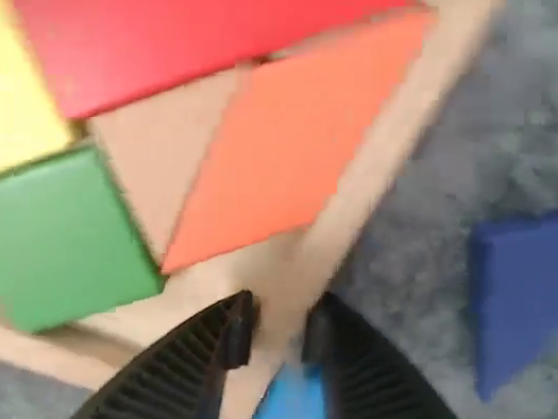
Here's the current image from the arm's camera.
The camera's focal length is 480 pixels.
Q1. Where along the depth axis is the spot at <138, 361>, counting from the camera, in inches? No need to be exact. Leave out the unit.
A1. 4

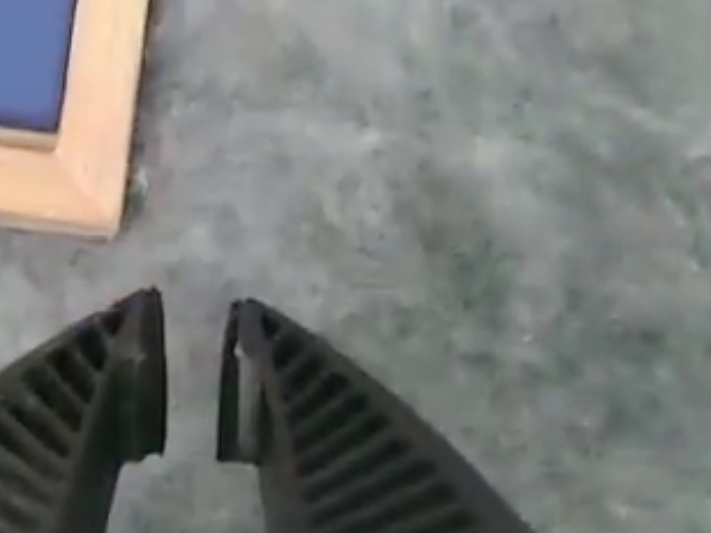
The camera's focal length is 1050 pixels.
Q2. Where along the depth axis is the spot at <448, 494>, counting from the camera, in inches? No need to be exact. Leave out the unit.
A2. 4

